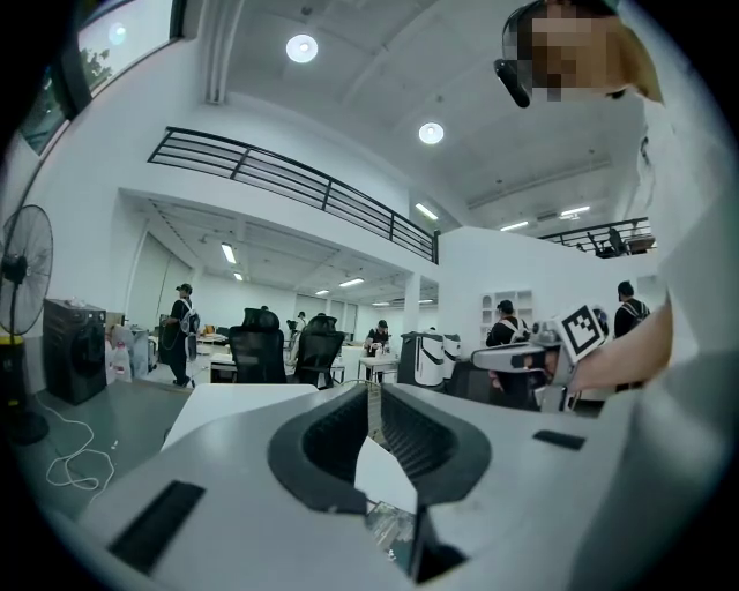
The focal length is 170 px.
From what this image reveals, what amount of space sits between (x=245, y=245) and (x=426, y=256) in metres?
4.484

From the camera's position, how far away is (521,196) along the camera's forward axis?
4.563m

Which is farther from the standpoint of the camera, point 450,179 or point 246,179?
point 450,179

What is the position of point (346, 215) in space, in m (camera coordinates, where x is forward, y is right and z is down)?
(3.141, -0.455, -1.528)

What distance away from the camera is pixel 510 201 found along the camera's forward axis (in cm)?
495.7

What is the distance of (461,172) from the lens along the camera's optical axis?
4.553 m

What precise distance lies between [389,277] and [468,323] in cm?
234.3

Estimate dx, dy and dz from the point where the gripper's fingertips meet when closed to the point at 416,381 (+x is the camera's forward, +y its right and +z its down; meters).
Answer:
(2.606, 0.760, 1.412)

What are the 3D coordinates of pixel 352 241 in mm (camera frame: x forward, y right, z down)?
(2908, -310, -916)

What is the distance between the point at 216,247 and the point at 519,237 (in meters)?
6.724

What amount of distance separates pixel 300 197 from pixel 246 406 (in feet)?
10.001

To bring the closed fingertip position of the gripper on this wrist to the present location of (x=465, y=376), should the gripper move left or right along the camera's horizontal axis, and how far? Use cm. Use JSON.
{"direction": "right", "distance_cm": 45.5}

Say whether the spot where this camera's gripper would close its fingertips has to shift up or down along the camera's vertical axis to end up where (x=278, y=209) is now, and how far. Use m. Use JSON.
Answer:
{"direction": "up", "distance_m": 1.301}

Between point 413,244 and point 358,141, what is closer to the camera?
point 358,141

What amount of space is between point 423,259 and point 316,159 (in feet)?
10.367

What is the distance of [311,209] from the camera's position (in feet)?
8.223

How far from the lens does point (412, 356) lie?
9.355 feet

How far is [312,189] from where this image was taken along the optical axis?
2673 mm

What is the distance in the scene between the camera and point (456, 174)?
184.58 inches

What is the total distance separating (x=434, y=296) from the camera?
5660mm

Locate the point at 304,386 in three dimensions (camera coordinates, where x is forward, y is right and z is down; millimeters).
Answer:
(871, -370, 509)

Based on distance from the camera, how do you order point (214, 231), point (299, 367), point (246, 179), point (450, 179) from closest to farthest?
point (299, 367) < point (246, 179) < point (214, 231) < point (450, 179)

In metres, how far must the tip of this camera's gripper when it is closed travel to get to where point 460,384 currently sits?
0.849

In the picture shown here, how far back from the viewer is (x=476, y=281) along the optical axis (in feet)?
11.214

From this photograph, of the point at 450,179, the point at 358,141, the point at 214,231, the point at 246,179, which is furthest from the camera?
the point at 450,179

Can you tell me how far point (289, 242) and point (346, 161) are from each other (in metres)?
2.214
